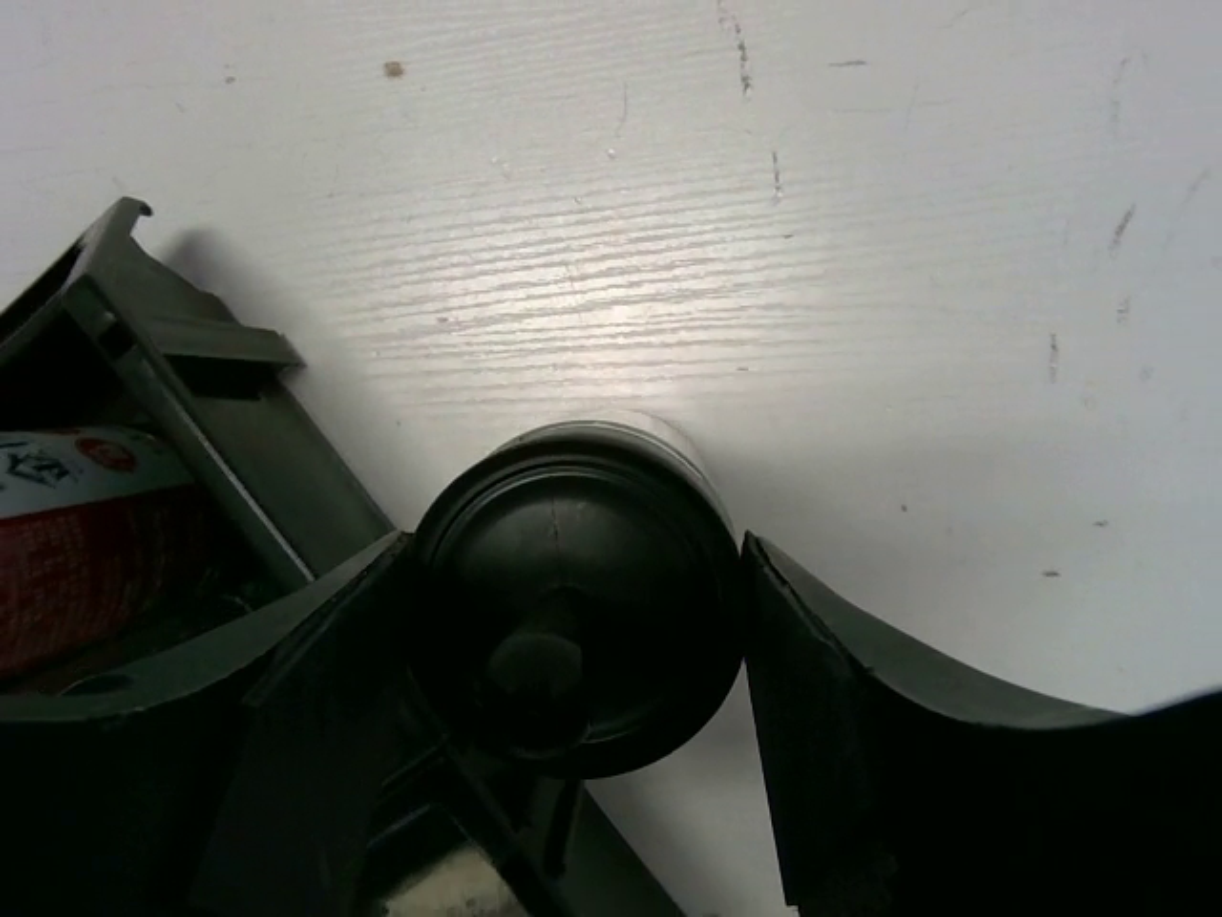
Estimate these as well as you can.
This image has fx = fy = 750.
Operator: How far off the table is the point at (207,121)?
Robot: 0.0 centimetres.
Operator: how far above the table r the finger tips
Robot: 9.9 centimetres.
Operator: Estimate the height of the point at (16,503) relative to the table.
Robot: 9.2 centimetres.
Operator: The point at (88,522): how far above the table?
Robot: 7.7 centimetres.
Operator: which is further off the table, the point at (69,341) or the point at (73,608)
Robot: The point at (73,608).
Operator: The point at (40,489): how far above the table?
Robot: 8.4 centimetres.
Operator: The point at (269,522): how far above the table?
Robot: 7.8 centimetres.
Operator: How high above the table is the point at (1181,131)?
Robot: 0.0 centimetres.
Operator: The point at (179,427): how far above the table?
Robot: 7.8 centimetres.
